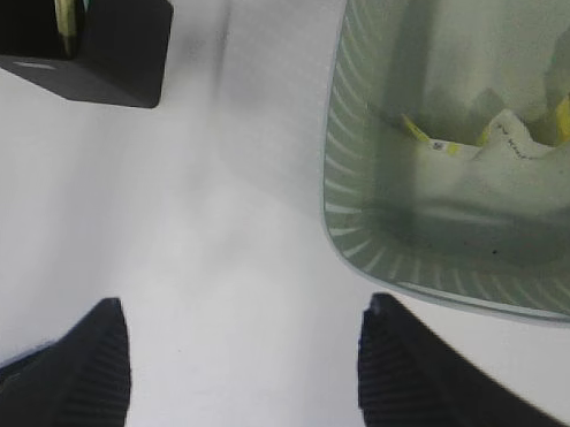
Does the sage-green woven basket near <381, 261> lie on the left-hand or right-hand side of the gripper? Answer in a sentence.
Compared with the jaws, the sage-green woven basket near <381, 261> is off to the right.

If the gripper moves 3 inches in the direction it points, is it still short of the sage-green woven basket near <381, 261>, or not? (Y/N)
Y

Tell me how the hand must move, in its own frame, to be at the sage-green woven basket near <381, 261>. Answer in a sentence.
The gripper should go 2.9 inches right, 3.0 inches down and 5.6 inches forward.

